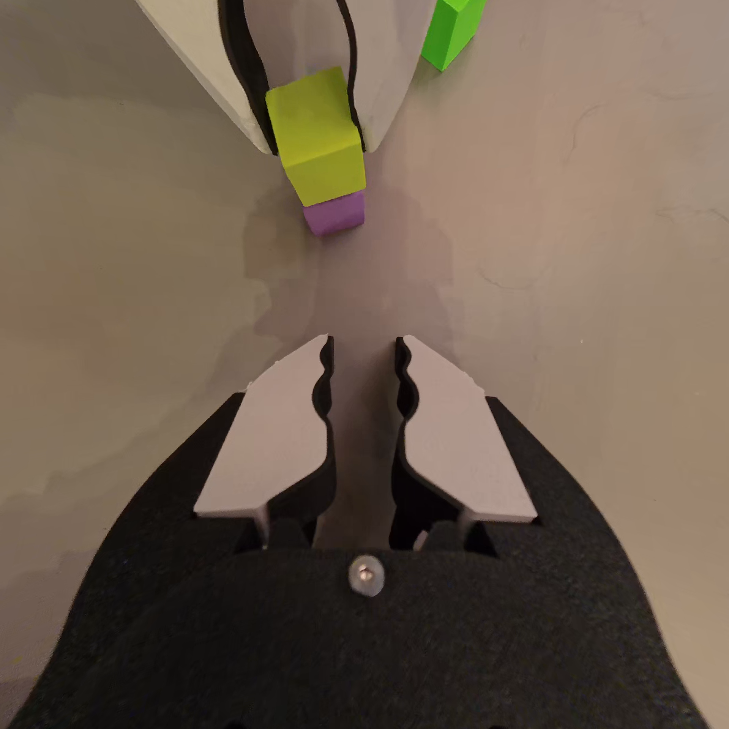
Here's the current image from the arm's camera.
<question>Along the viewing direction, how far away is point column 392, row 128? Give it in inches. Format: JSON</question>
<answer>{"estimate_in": 6}</answer>
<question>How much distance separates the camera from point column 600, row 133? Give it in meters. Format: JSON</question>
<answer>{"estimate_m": 0.15}</answer>
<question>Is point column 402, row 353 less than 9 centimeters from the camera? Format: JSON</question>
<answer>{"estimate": false}</answer>
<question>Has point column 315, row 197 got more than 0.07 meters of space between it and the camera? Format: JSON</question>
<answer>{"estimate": true}</answer>
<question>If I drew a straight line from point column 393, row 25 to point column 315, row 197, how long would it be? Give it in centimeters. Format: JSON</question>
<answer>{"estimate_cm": 5}</answer>
